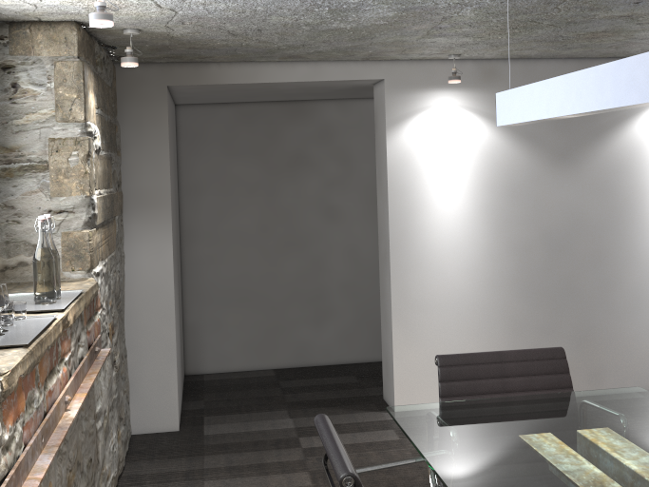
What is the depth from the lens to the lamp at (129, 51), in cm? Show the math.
Edges: (130, 28), (129, 68)
Real size parallel to the image plane ≈ 17.6 cm
Size in the image = √((130 - 129)² + (68 - 28)²) = 40 px
Focal length ≈ 840 px
Distance = focal length × real size / size in the image = 840 × 17.6 / 40 = 369.6 cm
